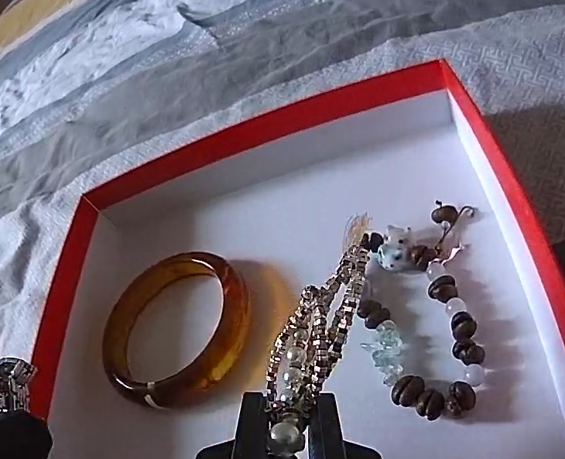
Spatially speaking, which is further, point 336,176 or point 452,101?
point 336,176

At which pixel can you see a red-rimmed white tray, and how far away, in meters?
(393, 158), 0.224 meters

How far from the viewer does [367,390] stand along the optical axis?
0.159 m

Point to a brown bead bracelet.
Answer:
(463, 347)

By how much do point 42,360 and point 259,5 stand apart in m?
0.406

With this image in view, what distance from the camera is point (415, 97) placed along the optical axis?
21.3 cm

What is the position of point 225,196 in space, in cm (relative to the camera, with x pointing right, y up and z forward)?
(-3.0, 1.8, 25.3)

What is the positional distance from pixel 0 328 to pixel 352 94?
26.8 cm

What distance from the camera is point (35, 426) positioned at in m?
0.122

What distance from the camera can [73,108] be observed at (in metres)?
0.498

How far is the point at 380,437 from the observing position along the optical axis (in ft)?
0.476

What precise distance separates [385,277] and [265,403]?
88 millimetres

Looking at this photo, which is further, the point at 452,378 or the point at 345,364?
the point at 345,364

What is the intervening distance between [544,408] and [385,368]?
5.8cm

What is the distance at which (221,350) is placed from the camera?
0.184 metres

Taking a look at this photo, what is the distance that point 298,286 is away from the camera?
200 millimetres

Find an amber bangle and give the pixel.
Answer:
(131, 370)

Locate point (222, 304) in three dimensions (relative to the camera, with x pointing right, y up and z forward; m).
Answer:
(-0.025, -0.031, 0.194)

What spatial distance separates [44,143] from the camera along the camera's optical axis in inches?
18.27

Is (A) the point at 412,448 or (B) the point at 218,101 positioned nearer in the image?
(A) the point at 412,448
